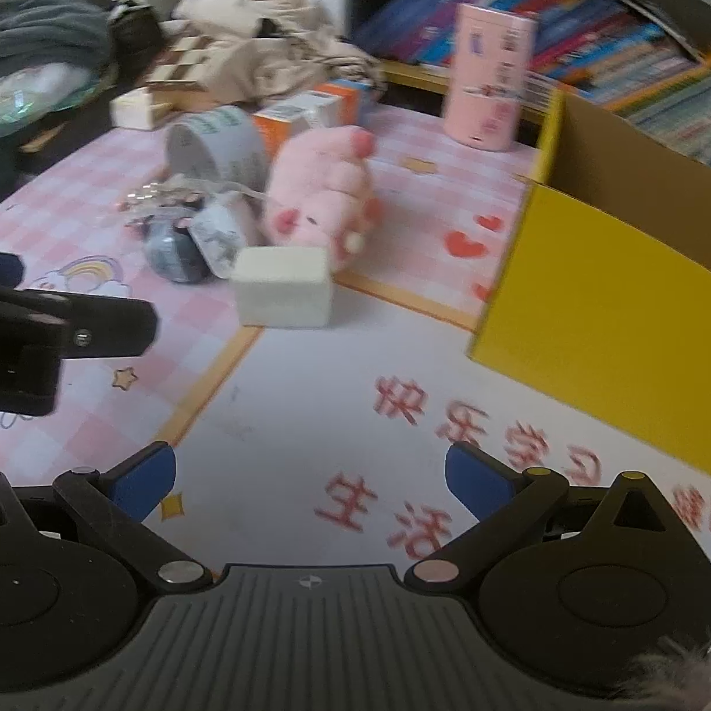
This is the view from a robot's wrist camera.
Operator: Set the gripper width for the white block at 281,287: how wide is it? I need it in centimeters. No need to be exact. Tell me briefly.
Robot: 6 centimetres, roughly.
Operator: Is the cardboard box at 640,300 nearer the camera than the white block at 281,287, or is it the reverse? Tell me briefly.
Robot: The cardboard box is the nearer one.
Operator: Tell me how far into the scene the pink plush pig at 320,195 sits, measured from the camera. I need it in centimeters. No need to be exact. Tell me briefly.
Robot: It's 26 centimetres away.
